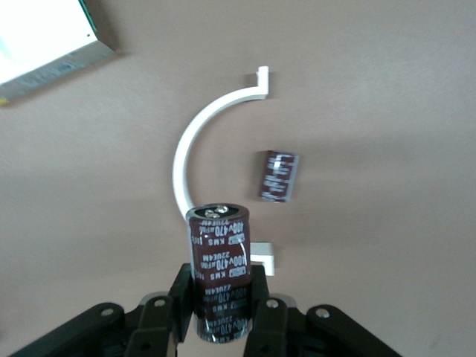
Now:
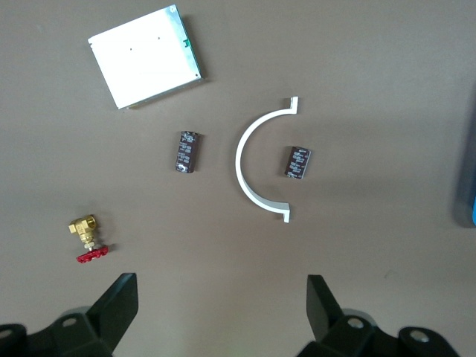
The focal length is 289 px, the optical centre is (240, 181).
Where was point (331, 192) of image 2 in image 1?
[335, 220]
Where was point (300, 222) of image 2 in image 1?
[291, 271]
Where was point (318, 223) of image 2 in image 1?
[320, 271]
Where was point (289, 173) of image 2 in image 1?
[265, 194]
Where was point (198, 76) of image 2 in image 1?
[93, 39]
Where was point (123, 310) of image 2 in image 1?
on the gripper
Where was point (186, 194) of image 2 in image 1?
[103, 240]
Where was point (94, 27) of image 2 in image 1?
out of view
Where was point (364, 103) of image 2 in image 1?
[373, 74]
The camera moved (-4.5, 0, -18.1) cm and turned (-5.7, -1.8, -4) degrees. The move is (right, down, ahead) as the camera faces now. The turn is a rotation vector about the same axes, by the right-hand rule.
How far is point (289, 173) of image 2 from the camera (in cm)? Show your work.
Match in image 1: (265, 194)
Lens distortion: small
With the camera's turn undone = (265, 194) rotated by (5.7, 1.8, 4) degrees = (274, 167)
Disparity in x = 274 − 289 = -15 px
Pixels from centre = 274 − 240 = 34 px
Depth = (focal length × move right − pixels from centre × move ahead) / disparity = (289 × (-4.5) − 34 × (-18.1)) / (-15) = (-1300.5 − (-615.4)) / (-15) = -685.1 / (-15) = 45.7 cm
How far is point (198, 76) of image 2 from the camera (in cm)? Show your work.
Match in image 1: (93, 39)
Lens distortion: small
With the camera's turn undone = (93, 39) rotated by (5.7, 1.8, 4) degrees = (108, -6)
Disparity in x = 108 − 198 = -90 px
Pixels from centre = 108 − 240 = -132 px
Depth = (focal length × move right − pixels from centre × move ahead) / disparity = (289 × (-4.5) − (-132) × (-18.1)) / (-90) = (-1300.5 − 2389.2) / (-90) = -3689.7 / (-90) = 41.0 cm
